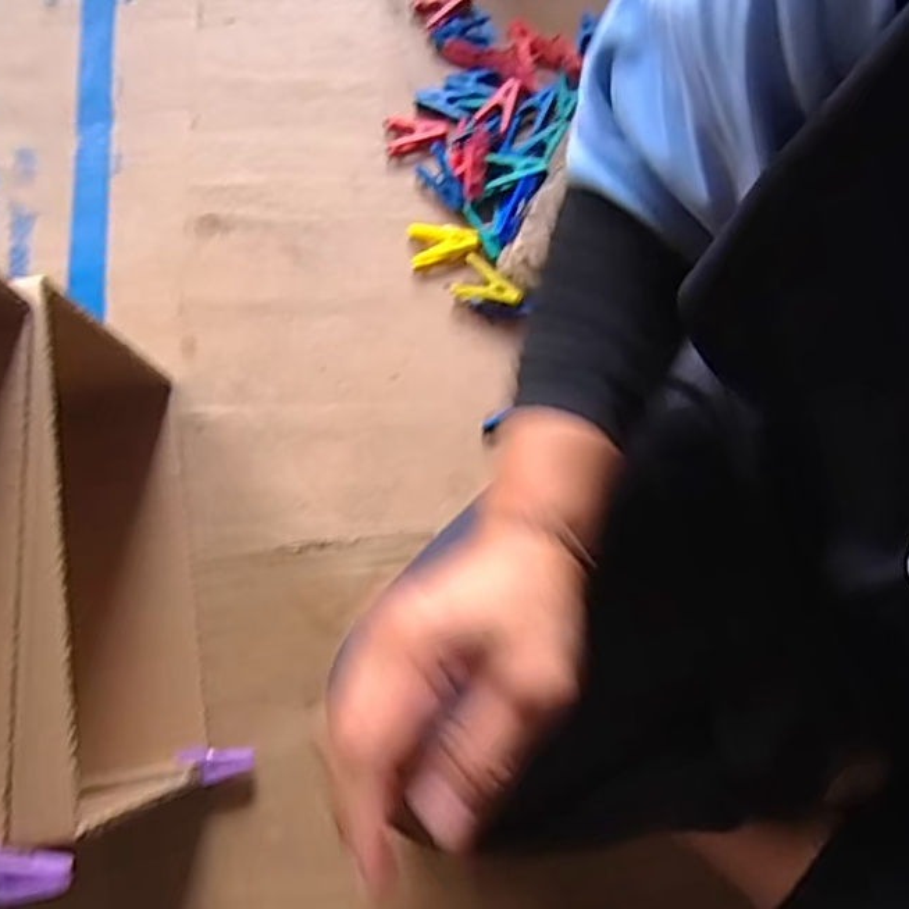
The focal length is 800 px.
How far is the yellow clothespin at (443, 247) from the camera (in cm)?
66.5
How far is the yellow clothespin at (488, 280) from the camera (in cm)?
64.4
